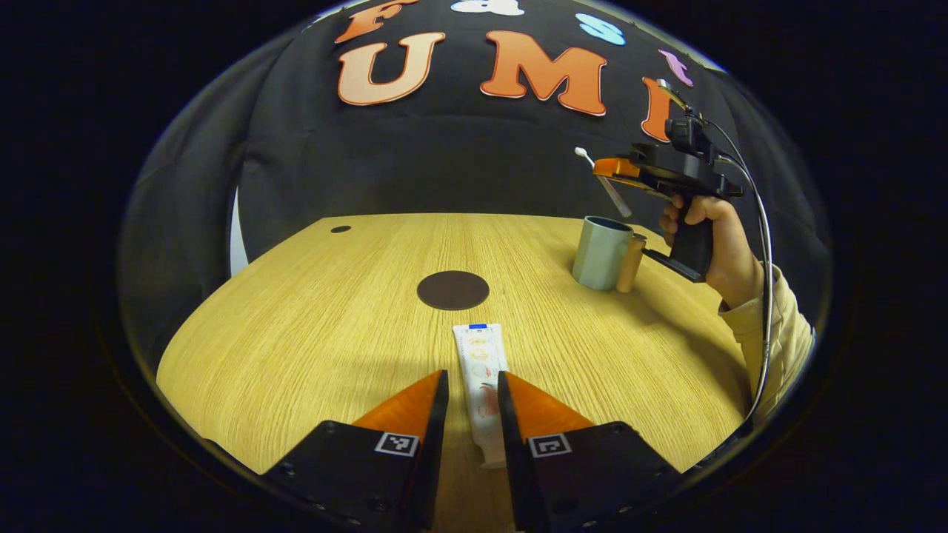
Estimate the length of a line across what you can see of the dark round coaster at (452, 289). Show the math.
Physical span ≈ 9.7 cm
Edges: (417, 290), (489, 290)
Span in pixels = 489 - 417 = 72 px
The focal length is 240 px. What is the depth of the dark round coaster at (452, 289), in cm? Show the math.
Distance = focal length * physical span / span in pixels = 240 * 9.7 / 72 = 32.3 cm
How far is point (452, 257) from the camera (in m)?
0.41
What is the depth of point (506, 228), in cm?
56.0
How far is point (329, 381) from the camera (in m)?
0.17
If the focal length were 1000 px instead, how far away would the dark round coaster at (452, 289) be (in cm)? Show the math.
Distance = focal length * physical span / span in pixels = 1000 * 9.7 / 72 = 134.7 cm
